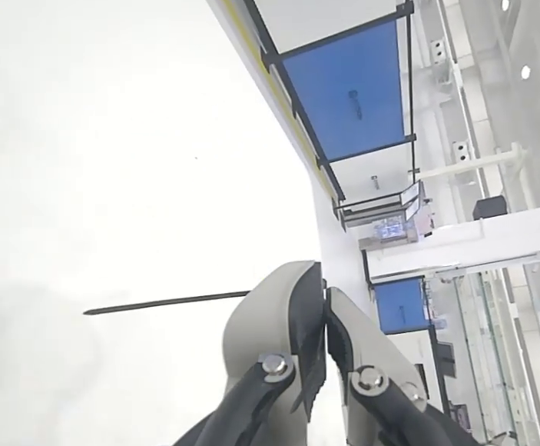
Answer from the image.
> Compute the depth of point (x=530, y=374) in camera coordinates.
roughly 3.792 metres
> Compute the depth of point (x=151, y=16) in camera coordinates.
roughly 0.334 metres
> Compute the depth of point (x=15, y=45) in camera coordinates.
roughly 0.206 metres
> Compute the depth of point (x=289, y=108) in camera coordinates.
roughly 2.851 metres
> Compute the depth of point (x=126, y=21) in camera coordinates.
roughly 0.299 metres
